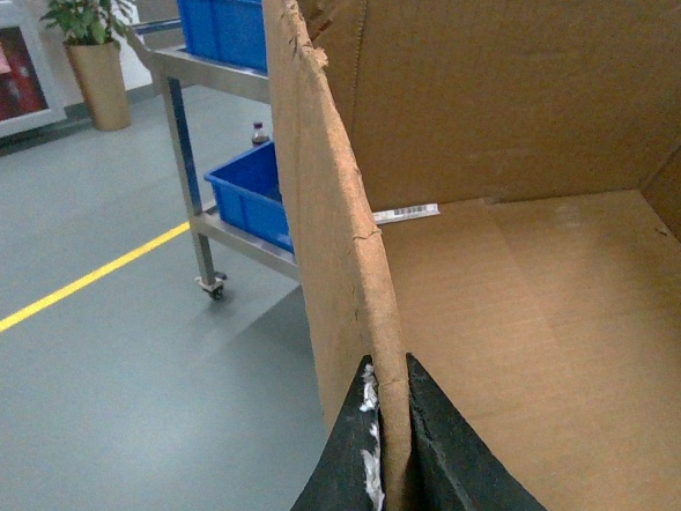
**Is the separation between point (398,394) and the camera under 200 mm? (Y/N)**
Y

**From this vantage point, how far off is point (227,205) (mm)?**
1348

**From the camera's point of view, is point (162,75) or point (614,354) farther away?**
point (162,75)

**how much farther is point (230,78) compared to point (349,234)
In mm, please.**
963

